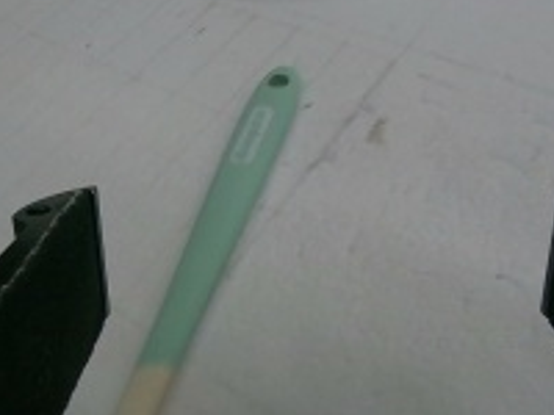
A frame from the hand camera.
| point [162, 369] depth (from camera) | 14.8 centimeters |
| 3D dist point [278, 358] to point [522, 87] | 11.5 centimeters |
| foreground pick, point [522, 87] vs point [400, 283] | point [400, 283] |
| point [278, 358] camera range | 14.8 centimeters |
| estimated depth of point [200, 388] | 14.6 centimeters |
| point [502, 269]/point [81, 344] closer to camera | point [81, 344] |
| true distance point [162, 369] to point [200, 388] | 1.1 centimeters |
